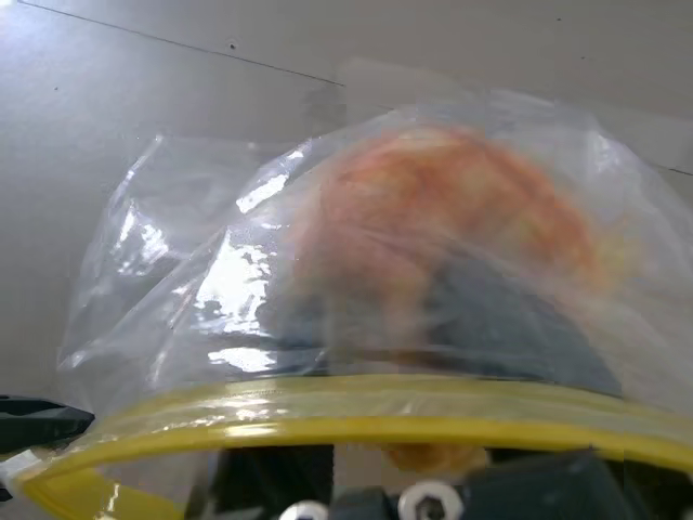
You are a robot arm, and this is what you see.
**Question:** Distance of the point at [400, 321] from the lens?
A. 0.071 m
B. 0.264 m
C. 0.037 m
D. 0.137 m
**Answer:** D

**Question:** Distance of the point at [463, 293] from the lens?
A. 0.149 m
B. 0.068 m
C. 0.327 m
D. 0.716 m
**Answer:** A

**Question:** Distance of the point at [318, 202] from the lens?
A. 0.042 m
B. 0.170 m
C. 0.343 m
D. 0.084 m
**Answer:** B

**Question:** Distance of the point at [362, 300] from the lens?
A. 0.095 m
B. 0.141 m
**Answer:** B

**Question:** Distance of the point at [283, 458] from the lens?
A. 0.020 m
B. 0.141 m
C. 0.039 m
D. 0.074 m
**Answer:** D

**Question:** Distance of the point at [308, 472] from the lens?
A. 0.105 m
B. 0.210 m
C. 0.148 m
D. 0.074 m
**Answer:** D

